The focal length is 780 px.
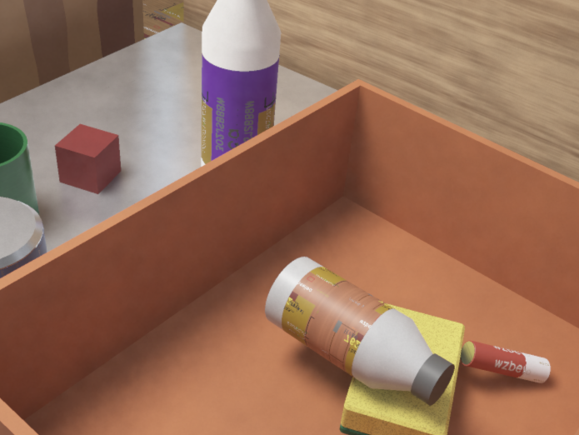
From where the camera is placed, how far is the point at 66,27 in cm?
93.7

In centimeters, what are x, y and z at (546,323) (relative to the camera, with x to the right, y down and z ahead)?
(20.4, 8.4, 61.4)

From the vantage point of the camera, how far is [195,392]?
53.5 centimetres

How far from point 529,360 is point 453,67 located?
1.161ft

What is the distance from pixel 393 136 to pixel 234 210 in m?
0.156

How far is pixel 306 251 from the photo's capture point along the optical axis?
0.659m

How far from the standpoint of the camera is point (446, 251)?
2.192ft

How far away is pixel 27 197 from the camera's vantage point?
0.636 metres

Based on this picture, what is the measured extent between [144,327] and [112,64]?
1.371ft

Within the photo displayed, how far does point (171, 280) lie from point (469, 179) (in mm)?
248

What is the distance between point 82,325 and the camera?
1.671 feet

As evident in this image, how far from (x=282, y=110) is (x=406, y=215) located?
0.732 ft

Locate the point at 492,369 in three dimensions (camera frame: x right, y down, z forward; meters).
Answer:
(0.143, 0.107, 0.544)

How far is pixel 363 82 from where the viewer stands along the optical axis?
0.653 meters

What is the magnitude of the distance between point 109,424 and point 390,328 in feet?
0.639

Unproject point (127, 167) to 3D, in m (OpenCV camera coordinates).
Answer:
(-0.153, -0.047, 0.735)

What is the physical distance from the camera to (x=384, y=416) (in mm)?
498

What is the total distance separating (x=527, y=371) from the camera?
1.804 feet
